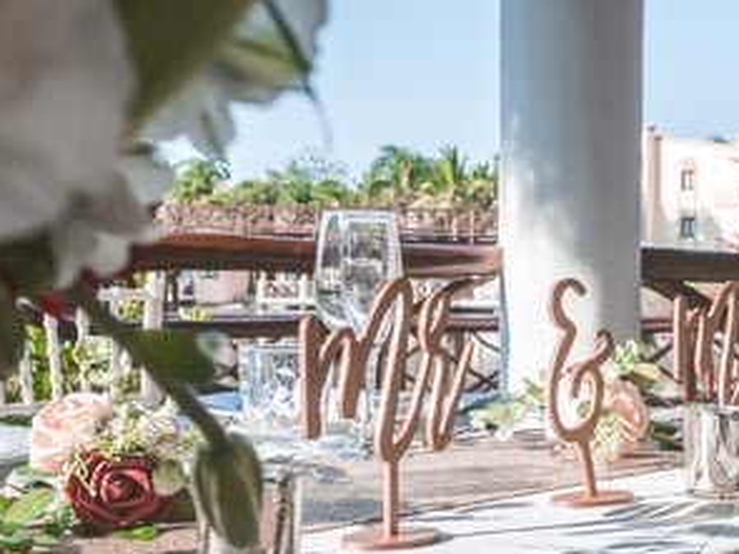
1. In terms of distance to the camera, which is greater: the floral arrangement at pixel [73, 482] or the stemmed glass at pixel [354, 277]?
My answer is the stemmed glass.
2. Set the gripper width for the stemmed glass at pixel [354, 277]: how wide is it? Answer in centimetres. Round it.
Maybe 8 cm.
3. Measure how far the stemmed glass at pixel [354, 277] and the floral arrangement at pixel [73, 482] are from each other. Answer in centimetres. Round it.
Close to 37 cm.
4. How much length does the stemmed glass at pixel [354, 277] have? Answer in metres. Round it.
Somewhere around 0.21 m.
